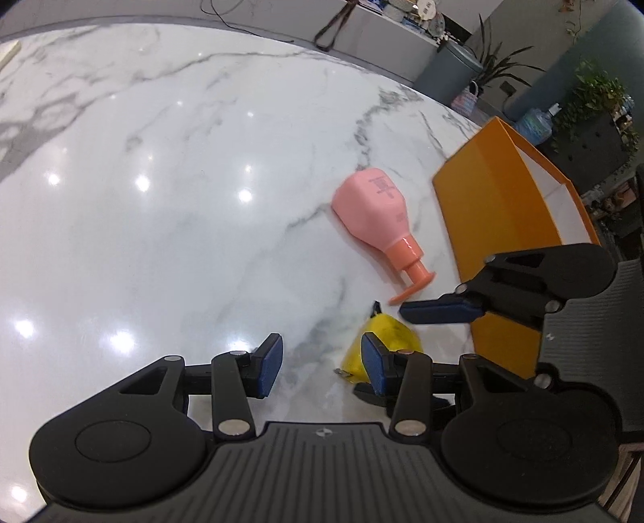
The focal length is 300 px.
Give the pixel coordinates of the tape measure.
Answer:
(387,342)

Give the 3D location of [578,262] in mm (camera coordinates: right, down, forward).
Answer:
(130, -3, 113)

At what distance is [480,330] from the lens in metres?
0.249

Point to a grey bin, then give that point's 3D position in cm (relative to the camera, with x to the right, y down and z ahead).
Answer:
(451, 77), at (69.4, -104.3, 128.5)

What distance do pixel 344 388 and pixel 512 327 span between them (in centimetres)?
15.1

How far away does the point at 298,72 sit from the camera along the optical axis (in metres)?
0.331

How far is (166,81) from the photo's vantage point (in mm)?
236

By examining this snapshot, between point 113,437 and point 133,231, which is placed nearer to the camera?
point 113,437

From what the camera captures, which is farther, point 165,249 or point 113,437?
point 165,249

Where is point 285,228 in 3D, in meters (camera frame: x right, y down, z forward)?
(-0.029, -0.030, 0.223)

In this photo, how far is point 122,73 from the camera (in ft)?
0.717

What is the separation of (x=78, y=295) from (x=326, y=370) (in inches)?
6.66

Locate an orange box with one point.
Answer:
[495, 209]

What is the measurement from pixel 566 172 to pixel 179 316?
3.383 meters

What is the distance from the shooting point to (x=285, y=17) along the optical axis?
1103 mm

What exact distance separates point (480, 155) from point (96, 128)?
1.210 ft

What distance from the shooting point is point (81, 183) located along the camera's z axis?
0.165m

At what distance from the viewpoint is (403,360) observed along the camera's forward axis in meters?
0.109

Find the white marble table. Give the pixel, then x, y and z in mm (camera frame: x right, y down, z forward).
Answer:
(161, 241), at (-107, -18, 178)

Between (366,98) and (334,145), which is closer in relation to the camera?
(334,145)

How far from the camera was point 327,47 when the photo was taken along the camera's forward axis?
1.280 metres
